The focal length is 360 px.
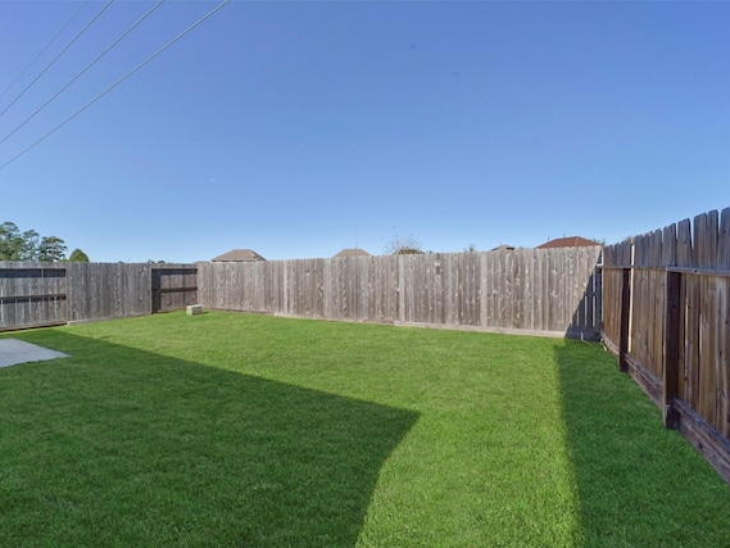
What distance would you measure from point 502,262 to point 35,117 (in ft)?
49.0

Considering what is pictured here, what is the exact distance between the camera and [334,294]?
33.3ft

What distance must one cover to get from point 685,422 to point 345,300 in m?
7.73

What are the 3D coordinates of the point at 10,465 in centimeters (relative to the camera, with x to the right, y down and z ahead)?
(-236, 128, 227)

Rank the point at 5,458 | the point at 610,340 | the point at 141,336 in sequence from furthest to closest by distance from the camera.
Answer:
the point at 141,336 > the point at 610,340 > the point at 5,458

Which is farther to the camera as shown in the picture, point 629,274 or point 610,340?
point 610,340

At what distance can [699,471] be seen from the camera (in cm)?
233

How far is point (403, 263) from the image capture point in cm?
907

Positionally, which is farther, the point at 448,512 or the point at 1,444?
the point at 1,444

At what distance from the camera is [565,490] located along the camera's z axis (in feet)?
6.80

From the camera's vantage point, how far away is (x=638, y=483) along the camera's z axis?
2175 mm

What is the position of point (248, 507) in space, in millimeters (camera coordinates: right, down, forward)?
(-617, 1228, 1853)

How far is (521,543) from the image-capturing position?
5.37ft

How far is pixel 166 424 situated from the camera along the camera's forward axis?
2971 mm

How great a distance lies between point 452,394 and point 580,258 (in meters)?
4.78

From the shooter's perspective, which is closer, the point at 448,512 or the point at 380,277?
the point at 448,512

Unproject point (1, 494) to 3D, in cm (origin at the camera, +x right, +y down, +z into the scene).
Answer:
(-207, 126, 194)

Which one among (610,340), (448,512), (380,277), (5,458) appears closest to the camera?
(448,512)

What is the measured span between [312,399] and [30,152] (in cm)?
1695

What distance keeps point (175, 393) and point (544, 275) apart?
6759 mm

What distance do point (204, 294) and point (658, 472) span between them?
1331cm

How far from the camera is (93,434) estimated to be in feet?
9.05

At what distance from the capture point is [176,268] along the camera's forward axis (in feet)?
41.3
